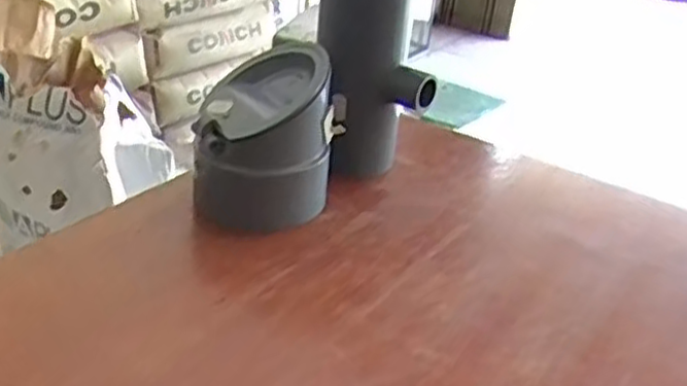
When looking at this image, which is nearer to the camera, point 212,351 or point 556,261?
point 212,351

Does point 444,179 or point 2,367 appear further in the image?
point 444,179

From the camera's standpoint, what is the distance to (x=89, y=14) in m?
1.223

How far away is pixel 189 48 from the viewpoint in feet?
4.922

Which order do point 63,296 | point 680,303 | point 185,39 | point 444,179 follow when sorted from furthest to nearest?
point 185,39 → point 444,179 → point 680,303 → point 63,296

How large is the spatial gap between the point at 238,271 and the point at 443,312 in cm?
13.1

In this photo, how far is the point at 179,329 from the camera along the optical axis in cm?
43.0

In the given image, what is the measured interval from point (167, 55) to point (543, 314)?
3.783 ft

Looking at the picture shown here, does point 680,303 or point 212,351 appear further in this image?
point 680,303

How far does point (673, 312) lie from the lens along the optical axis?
476mm

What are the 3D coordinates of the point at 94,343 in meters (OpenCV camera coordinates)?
(-0.132, 0.080, 0.407)

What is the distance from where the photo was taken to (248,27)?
64.67 inches

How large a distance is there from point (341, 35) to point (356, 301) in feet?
0.671

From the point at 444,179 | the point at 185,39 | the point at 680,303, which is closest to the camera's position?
the point at 680,303

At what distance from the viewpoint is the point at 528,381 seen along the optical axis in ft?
1.353

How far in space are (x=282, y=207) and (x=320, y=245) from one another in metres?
0.040

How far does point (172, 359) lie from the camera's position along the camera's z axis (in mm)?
405

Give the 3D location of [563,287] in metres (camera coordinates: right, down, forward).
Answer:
(0.140, 0.060, 0.490)

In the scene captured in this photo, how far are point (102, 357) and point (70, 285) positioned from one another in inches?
2.62

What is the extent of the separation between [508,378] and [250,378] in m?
0.138

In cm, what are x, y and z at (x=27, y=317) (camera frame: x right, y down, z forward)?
(-17.2, 6.8, 41.5)

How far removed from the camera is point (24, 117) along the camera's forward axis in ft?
2.661

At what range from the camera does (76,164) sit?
81.0 centimetres
